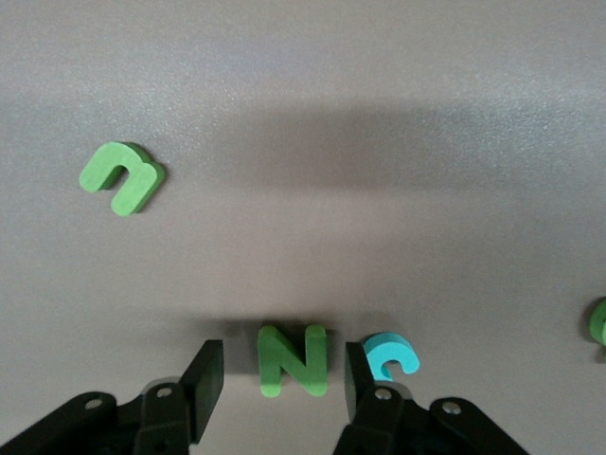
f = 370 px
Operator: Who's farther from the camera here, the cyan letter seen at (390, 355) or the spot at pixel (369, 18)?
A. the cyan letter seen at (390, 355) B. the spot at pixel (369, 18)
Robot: A
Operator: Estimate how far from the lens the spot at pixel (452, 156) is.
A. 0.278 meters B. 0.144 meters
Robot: B
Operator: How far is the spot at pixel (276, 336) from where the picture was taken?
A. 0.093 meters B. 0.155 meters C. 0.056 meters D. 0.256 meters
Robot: B
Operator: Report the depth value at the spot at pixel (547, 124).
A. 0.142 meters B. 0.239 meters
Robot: A
